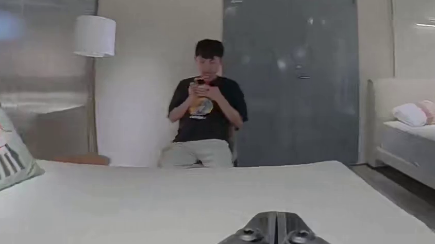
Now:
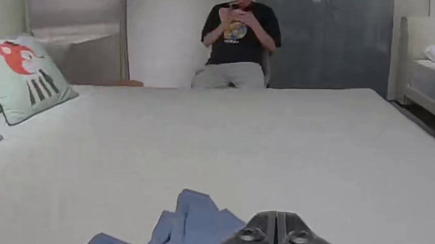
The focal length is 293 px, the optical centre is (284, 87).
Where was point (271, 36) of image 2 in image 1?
[237, 110]
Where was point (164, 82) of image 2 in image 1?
[130, 160]
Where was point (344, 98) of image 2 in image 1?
[311, 172]
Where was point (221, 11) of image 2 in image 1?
[188, 85]
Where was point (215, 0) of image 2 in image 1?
[181, 75]
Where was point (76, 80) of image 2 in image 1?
[41, 155]
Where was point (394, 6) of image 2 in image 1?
[359, 70]
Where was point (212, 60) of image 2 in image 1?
[179, 137]
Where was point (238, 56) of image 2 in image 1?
[205, 133]
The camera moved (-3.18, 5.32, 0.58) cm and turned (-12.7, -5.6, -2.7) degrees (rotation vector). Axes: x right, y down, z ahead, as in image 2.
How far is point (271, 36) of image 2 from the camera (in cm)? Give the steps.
Match in image 1: (237, 110)
Lens distortion: small
With the camera's turn undone = (237, 110) rotated by (12.7, 5.6, 2.7) degrees = (266, 43)
Disparity in y = 43 - 36 = 7 px, too small to triangulate
Depth by eye: about 192.7 cm
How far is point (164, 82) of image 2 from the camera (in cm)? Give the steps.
Match in image 1: (130, 160)
Lens distortion: too large to triangulate
Depth by eye: about 291.2 cm
